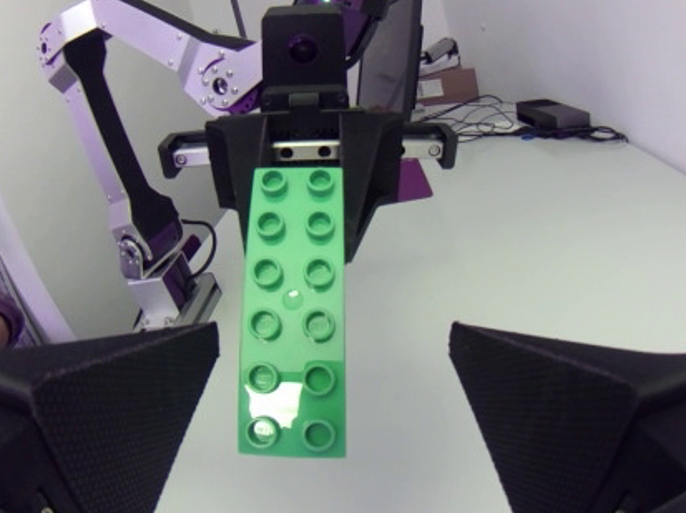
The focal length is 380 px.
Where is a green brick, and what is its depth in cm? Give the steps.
Location: (293, 342)
Opposite edges: (243, 312), (343, 312)
Size in pixels = 343 − 243 = 100 px
True size ≈ 2.9 cm
Distance from the camera = focal length × true size / size in pixels = 380 × 2.9 / 100 = 11.0 cm
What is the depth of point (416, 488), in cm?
22.7
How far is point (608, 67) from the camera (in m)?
0.709
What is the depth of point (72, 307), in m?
1.150
